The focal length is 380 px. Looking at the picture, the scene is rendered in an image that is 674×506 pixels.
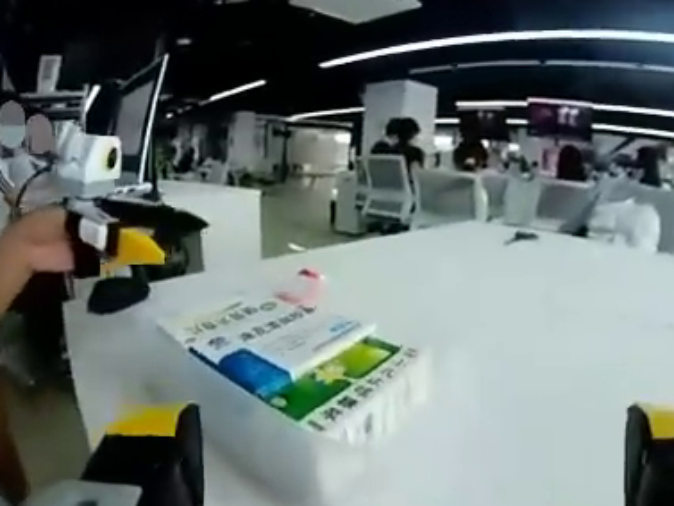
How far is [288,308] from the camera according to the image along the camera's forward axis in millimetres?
329

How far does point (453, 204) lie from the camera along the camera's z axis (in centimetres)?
224.3

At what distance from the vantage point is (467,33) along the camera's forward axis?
3.779 meters

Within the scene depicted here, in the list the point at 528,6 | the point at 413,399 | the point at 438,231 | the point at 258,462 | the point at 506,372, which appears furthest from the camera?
the point at 528,6

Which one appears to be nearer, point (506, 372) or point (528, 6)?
point (506, 372)

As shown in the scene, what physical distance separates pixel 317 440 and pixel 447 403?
0.490ft

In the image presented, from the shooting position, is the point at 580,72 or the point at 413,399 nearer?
the point at 413,399

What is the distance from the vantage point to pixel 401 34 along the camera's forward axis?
4.153 m

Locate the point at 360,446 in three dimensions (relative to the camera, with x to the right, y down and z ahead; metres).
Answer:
(0.010, 0.115, 0.205)

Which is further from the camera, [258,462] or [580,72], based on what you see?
[580,72]

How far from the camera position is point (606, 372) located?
295 millimetres

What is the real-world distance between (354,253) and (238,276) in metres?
0.260

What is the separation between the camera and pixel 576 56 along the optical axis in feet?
12.948

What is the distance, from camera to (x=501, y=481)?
194mm

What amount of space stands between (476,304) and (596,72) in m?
5.833

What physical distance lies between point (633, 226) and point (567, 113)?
2310 millimetres

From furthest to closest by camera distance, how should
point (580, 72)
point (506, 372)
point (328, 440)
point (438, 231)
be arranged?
point (580, 72) > point (438, 231) > point (506, 372) > point (328, 440)

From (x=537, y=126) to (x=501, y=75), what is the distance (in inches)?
93.44

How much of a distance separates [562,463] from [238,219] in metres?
2.074

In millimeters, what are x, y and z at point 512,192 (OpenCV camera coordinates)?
(1368, -483, 2738)

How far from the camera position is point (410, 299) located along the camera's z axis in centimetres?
52.7

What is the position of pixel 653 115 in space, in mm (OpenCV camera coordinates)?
(4467, -2036, 3806)

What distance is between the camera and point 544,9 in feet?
9.405
